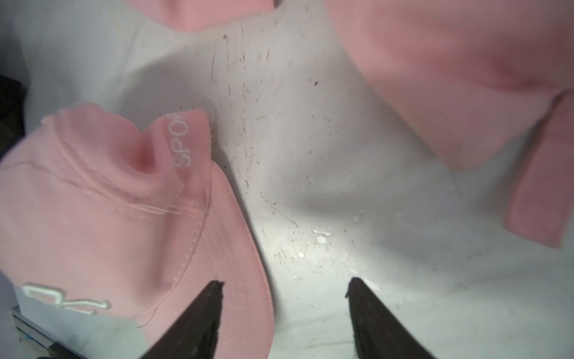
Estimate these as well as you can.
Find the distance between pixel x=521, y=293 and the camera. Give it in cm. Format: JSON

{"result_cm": 9.3}

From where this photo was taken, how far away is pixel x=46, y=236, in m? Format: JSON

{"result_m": 0.095}

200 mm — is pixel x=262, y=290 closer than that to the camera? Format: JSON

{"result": true}

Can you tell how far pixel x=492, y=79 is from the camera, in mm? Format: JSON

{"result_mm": 85}

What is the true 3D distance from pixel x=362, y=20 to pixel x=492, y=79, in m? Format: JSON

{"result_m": 0.062}

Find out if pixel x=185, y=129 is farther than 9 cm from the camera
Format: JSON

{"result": true}

